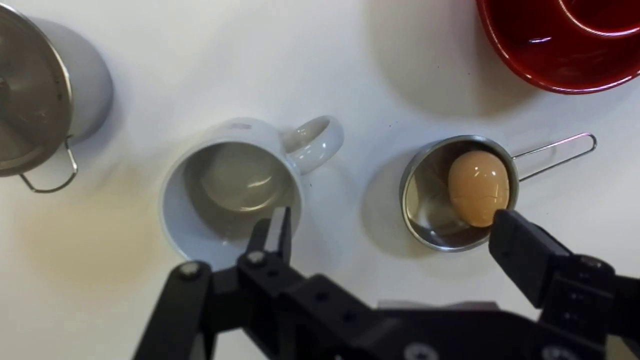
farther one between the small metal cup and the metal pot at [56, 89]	the small metal cup
